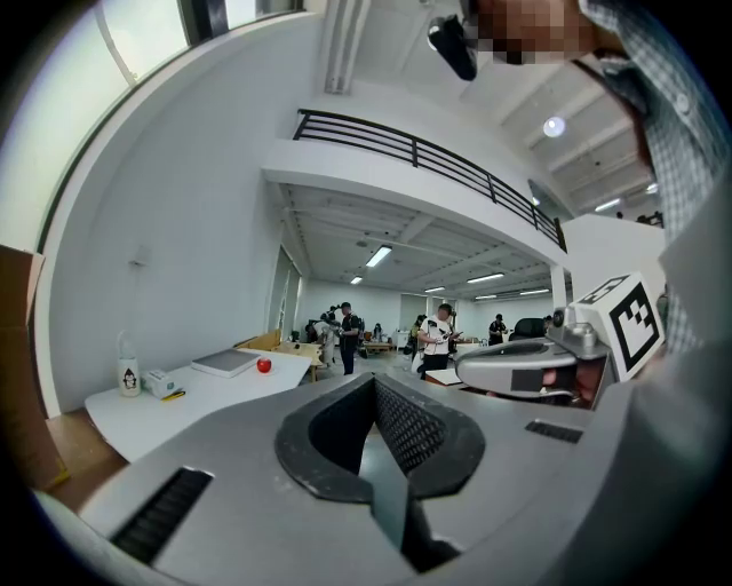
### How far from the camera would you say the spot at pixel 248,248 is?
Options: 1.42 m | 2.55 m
1.42 m

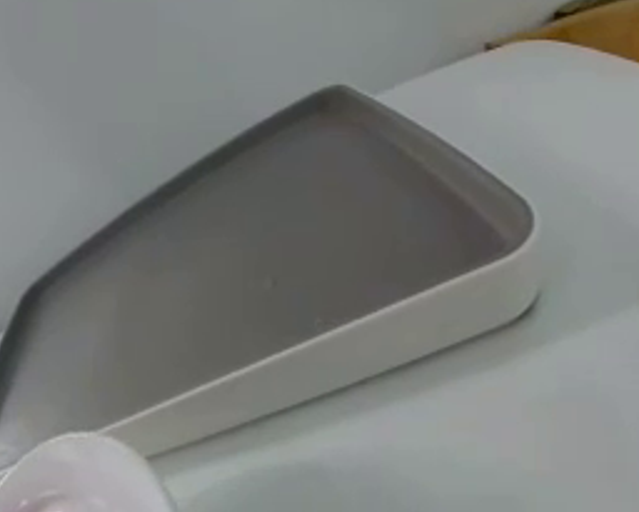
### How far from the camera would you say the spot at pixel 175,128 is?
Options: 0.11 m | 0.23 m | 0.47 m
0.47 m

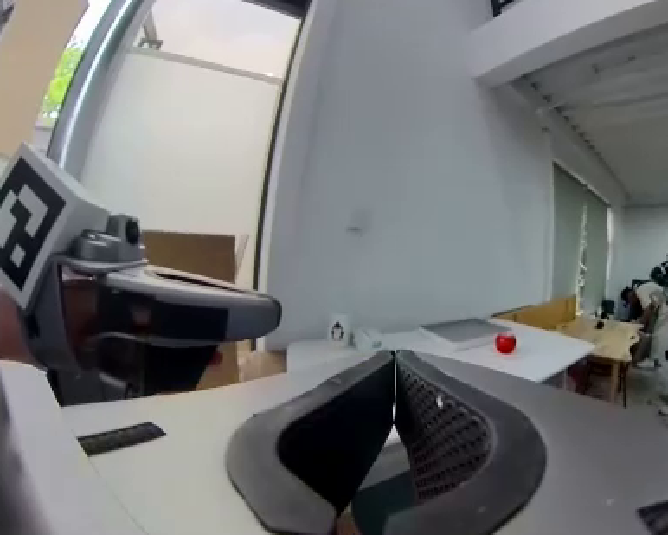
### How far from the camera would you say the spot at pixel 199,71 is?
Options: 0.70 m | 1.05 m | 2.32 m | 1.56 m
1.05 m

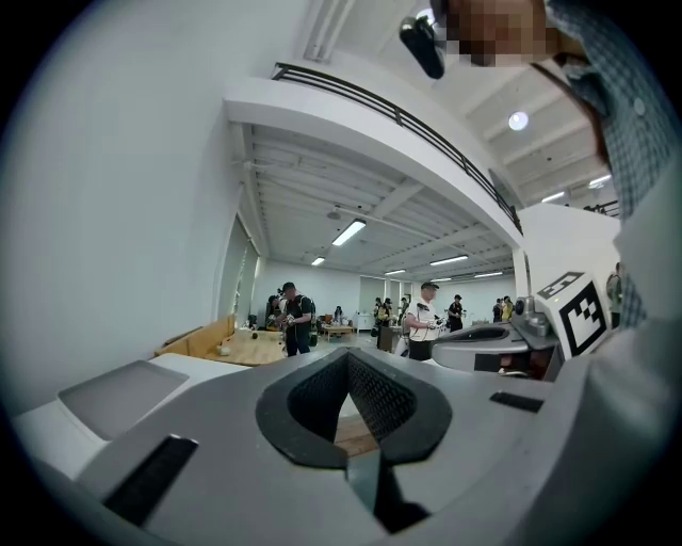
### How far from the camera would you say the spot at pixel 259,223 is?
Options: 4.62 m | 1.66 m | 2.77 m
2.77 m

